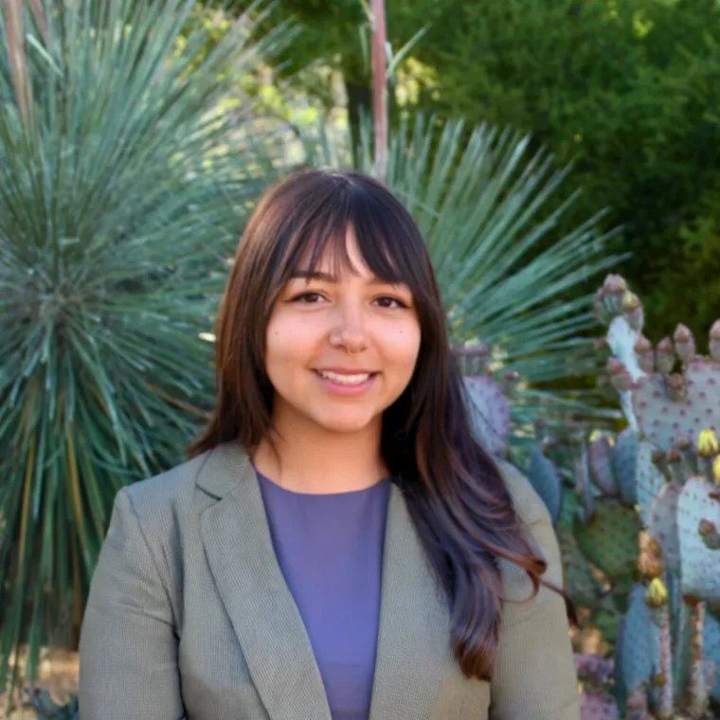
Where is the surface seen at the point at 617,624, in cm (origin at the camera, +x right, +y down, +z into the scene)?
(55, 56, 265)

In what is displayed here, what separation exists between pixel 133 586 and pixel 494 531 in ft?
1.70

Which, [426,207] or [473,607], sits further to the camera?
[426,207]

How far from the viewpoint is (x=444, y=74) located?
410 centimetres

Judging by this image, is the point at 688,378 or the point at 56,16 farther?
the point at 56,16

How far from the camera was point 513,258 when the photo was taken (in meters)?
3.28

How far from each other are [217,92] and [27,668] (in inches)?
59.9

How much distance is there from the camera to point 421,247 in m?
1.76

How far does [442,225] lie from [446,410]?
1.40 metres

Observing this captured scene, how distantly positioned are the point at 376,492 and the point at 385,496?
0.01 metres

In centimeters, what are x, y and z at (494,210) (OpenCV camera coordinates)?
(42, -46, 387)

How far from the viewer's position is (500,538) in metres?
1.79

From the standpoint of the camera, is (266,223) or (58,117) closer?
(266,223)

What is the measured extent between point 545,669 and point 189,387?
1380mm

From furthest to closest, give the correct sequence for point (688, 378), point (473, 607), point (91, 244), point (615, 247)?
point (615, 247) → point (91, 244) → point (688, 378) → point (473, 607)

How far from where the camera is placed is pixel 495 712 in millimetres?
1766

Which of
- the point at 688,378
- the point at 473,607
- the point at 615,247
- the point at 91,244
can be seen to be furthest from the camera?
the point at 615,247

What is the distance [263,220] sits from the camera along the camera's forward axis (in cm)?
175

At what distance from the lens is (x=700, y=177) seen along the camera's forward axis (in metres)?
3.99

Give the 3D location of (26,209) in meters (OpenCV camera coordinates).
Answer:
(-0.74, -0.33, 2.75)

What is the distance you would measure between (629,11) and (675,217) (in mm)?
683

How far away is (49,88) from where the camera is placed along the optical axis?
2.99 m

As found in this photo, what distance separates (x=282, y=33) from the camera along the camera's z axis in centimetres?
447
